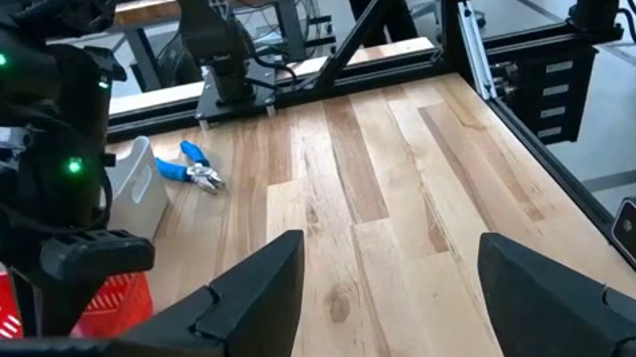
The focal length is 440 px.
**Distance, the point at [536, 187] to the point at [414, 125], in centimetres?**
20.2 cm.

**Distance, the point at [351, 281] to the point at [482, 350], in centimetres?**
13.1 cm.

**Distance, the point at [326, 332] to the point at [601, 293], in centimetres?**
32.0 cm.

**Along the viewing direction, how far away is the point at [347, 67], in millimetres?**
738 mm.

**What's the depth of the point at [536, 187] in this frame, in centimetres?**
45.2 cm.

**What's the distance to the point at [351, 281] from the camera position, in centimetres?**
40.3 cm.

